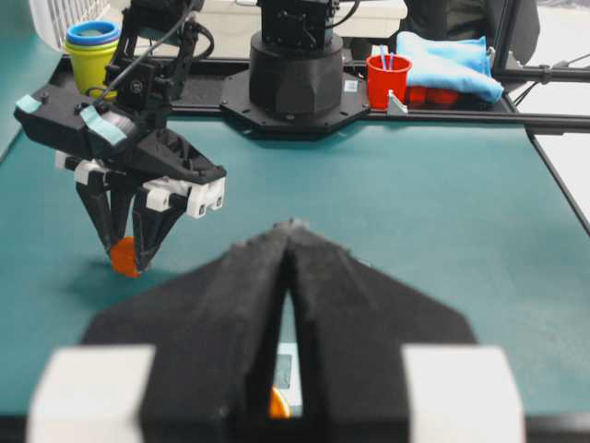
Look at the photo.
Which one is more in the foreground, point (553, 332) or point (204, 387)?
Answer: Point (204, 387).
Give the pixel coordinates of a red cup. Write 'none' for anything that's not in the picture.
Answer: (386, 77)
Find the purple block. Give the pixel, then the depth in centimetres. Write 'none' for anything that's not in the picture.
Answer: none
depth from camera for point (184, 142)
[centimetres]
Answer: 50.0 cm.
